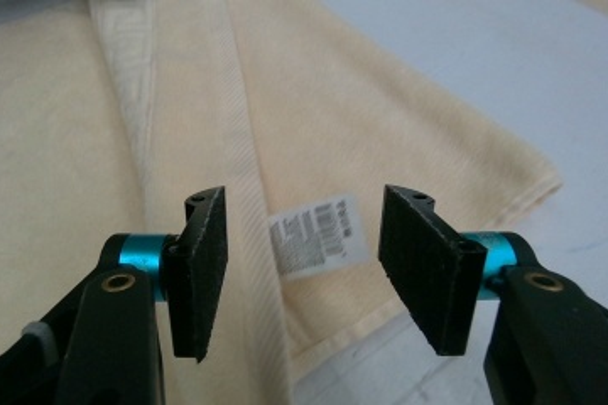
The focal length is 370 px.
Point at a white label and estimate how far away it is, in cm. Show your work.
Position in the image: (318, 235)
Opposite edges: (272, 248), (361, 226)
Size in pixels = √((361 - 272)² + (248 - 226)²) = 92 px
Actual size ≈ 4.4 cm
Distance = focal length · actual size / size in pixels = 370 · 4.4 / 92 = 17.7 cm
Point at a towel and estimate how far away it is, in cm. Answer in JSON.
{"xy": [27, 169], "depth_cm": 22.0}
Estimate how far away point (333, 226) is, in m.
0.18
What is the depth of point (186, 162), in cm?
20.8
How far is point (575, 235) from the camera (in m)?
0.17
